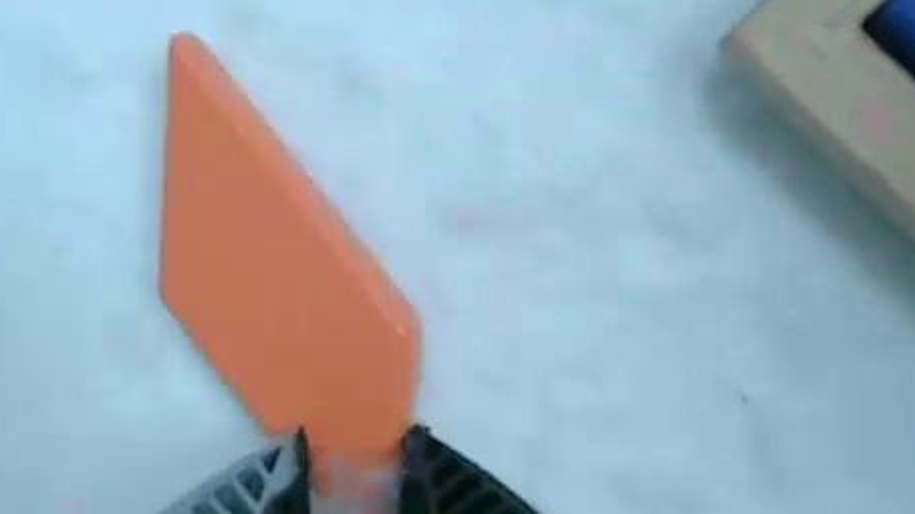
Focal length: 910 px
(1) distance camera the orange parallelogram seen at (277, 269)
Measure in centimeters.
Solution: The depth is 11.7 cm.
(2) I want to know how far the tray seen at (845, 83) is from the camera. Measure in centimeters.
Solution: It's 10.2 cm away.
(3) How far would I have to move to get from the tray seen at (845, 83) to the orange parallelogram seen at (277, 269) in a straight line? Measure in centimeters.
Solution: Around 7.0 cm.
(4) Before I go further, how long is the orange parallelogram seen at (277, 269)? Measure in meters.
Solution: around 0.049 m
